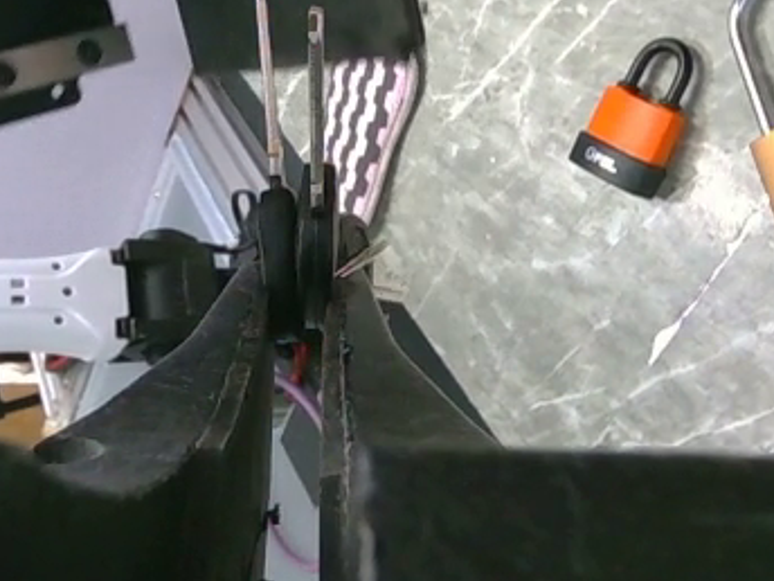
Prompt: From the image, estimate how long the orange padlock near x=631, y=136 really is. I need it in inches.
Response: around 2.8 inches

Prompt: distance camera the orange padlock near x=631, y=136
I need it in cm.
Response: around 40.9 centimetres

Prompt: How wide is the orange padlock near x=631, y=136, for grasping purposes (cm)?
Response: around 4.0 centimetres

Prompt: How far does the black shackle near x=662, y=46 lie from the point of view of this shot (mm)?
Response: around 414 millimetres

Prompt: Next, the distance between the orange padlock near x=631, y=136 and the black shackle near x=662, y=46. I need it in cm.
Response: around 4.6 centimetres

